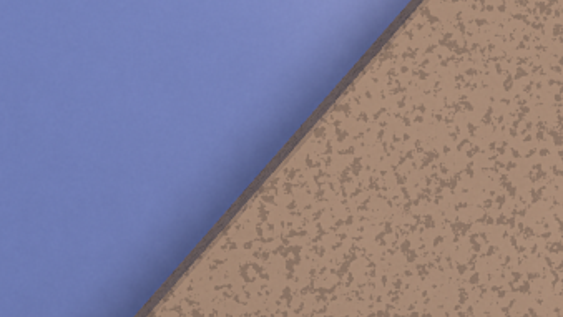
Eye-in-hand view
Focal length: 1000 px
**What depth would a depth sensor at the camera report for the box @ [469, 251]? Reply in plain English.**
Along the camera's viewing axis, the box @ [469, 251] is 197 millimeters out.

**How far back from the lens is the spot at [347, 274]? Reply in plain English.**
The spot at [347, 274] appears at a camera distance of 197 millimeters.

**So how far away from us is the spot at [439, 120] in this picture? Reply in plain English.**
Measured from the camera, the spot at [439, 120] is 194 millimeters away.

